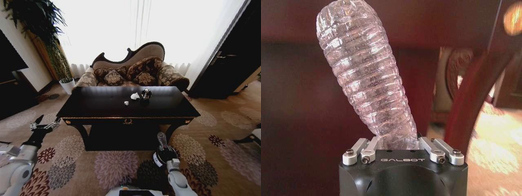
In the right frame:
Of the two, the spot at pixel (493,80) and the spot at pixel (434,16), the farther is the spot at pixel (493,80).
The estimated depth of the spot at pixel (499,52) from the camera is 302 mm.
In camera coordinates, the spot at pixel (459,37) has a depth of 284 mm.
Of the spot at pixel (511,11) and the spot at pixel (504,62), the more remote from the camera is the spot at pixel (504,62).
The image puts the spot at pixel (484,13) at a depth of 270 mm.
